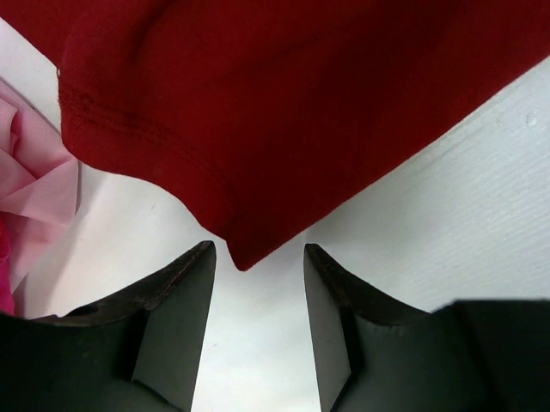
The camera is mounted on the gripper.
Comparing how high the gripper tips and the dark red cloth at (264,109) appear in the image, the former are lower.
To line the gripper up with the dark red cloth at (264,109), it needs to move 0.3 centimeters to the right.
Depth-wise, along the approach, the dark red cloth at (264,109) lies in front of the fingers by 1.9 centimeters.
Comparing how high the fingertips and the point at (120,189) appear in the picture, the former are lower.
